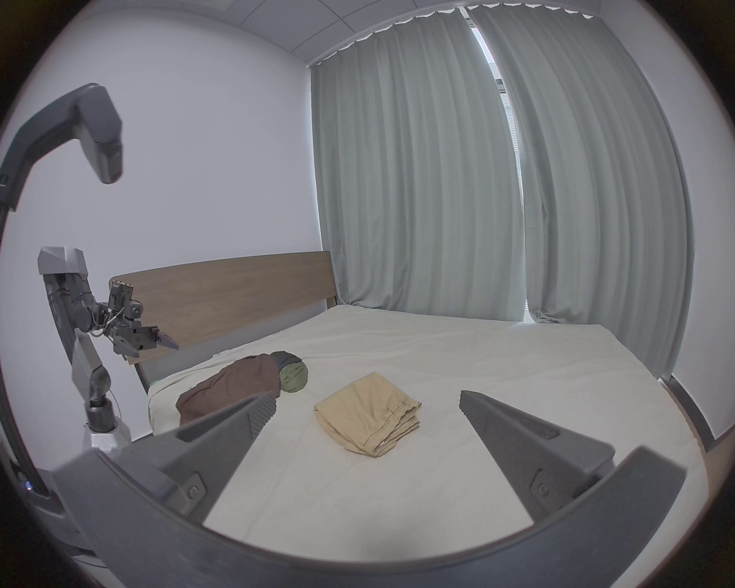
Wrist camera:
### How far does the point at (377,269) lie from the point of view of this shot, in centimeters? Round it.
Approximately 151 cm

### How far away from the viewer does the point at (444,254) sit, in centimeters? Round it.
Approximately 121 cm

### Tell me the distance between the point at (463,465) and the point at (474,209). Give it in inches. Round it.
Approximately 48 in

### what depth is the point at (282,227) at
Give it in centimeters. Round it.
Approximately 133 cm

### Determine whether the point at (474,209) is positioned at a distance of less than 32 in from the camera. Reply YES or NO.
NO

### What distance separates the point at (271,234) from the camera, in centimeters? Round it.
Approximately 125 cm

